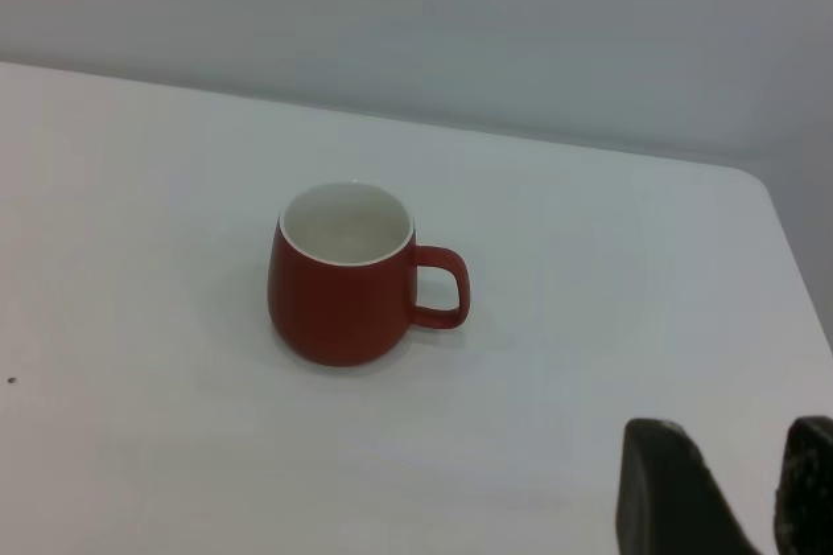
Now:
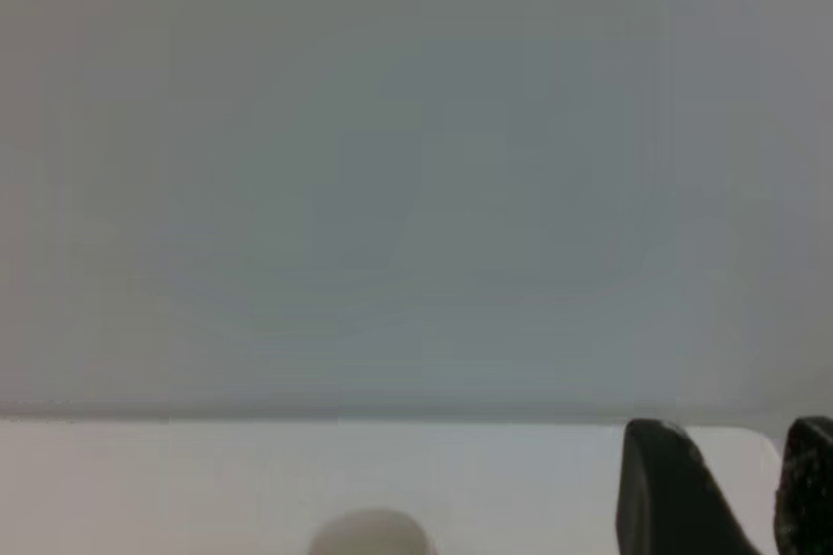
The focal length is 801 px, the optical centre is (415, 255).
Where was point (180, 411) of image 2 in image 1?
[141, 77]
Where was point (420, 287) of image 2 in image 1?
out of view
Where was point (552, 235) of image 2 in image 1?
out of view
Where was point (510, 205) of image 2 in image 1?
out of view
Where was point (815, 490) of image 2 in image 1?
on the gripper
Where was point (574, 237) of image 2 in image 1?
out of view
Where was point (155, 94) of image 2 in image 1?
out of view
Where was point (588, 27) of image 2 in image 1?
out of view
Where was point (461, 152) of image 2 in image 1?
out of view
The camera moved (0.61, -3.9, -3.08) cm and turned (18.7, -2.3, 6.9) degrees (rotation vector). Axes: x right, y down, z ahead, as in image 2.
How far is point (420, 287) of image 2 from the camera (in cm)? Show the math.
In image 1: out of view, so can't triangulate
Depth by eye ≈ 69.5 cm
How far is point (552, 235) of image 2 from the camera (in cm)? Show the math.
In image 1: out of view, so can't triangulate
Depth by eye ≈ 66.7 cm
